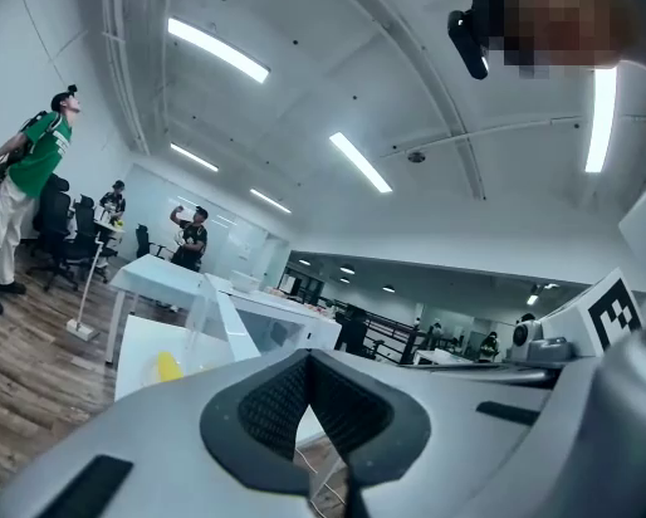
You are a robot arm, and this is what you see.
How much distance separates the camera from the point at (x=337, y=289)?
19.1ft
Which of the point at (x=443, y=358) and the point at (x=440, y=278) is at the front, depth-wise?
the point at (x=443, y=358)
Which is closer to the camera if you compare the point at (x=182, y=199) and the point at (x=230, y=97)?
the point at (x=230, y=97)
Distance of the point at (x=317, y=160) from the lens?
12.8ft
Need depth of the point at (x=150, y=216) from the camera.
11.8ft
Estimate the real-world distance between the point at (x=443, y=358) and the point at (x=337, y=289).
12.1ft
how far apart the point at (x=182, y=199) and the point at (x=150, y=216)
3.2ft
